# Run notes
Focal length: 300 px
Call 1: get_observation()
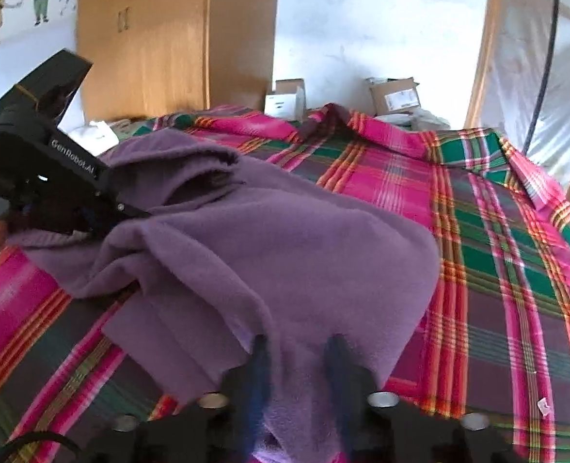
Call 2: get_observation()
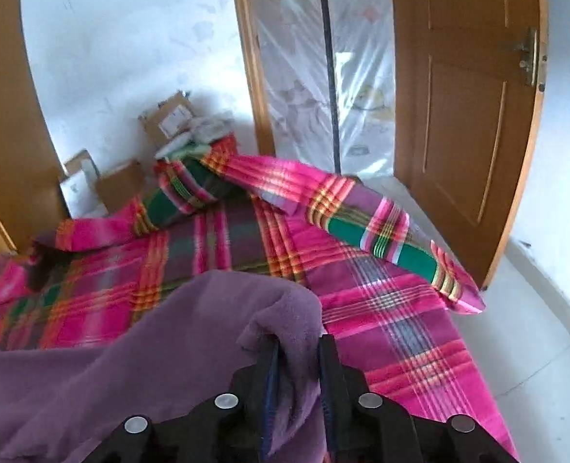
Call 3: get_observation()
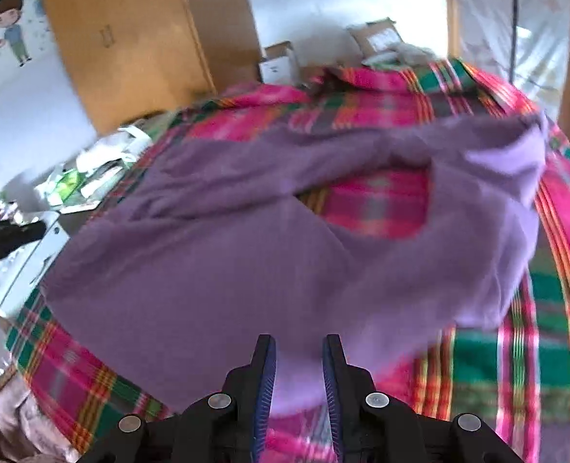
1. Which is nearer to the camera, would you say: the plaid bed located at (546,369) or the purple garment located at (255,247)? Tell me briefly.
That would be the plaid bed.
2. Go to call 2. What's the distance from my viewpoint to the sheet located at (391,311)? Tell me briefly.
It's 0.221 m away.
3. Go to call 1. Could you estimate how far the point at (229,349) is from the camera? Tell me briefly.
Its depth is about 0.129 m.
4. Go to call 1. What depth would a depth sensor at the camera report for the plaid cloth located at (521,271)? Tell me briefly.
I'd estimate 0.222 m.
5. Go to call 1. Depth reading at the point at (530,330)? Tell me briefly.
I'd estimate 0.166 m.
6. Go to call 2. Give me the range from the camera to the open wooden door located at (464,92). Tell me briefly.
It's about 0.916 m away.
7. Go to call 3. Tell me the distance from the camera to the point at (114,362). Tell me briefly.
Around 0.228 m.
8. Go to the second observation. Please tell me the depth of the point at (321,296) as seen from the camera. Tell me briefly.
It's about 0.243 m away.
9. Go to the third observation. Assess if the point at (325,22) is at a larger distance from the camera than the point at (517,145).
yep
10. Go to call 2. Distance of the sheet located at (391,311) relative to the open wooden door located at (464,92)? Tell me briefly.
Just about 1.101 m.
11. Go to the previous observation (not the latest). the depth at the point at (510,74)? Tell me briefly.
0.629 m from the camera.
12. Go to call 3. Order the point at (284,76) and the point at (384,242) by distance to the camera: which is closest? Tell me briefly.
The point at (384,242) is nearer.
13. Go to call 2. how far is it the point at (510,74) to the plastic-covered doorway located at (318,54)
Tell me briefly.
I get 1.003 m.
